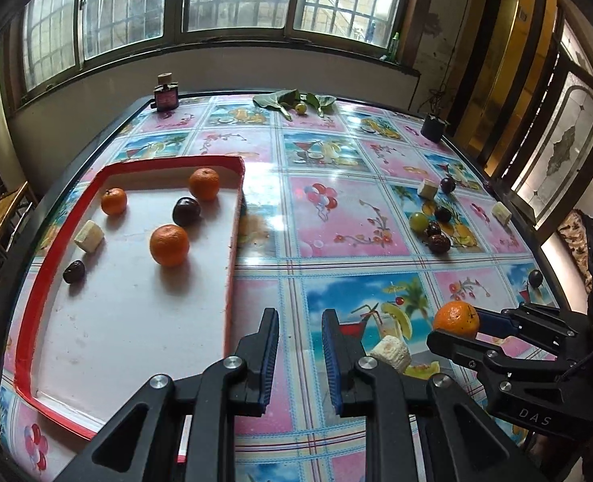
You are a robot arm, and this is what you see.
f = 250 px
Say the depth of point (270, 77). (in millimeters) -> 1091
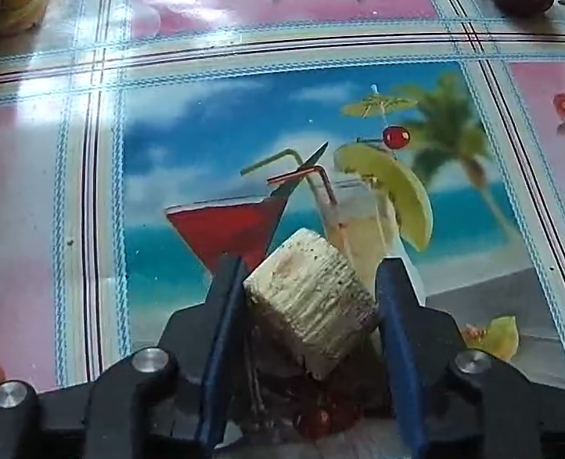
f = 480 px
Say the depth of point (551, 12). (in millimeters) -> 185
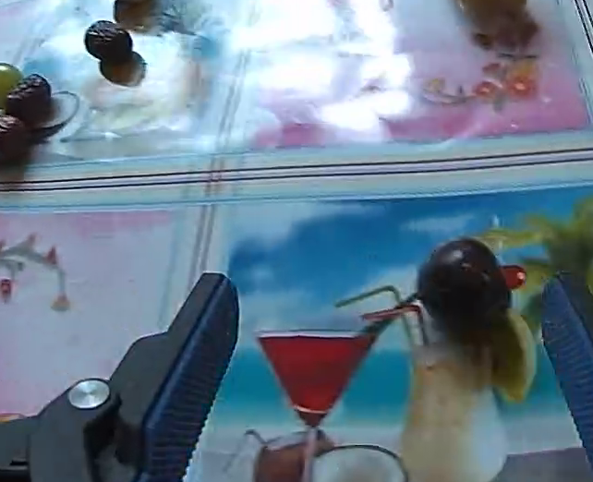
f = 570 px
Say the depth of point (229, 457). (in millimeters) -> 157
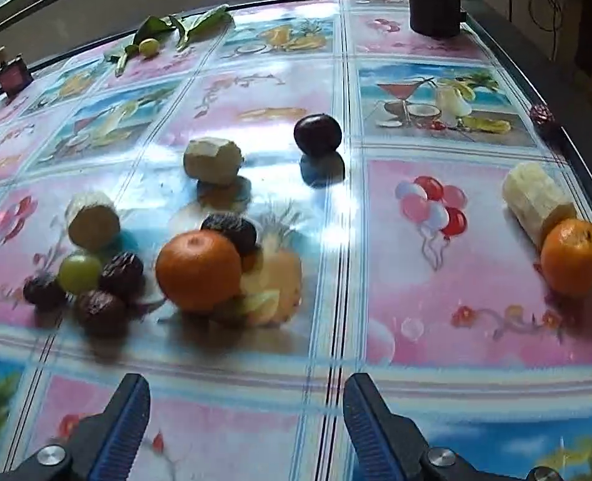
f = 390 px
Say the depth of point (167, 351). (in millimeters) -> 159
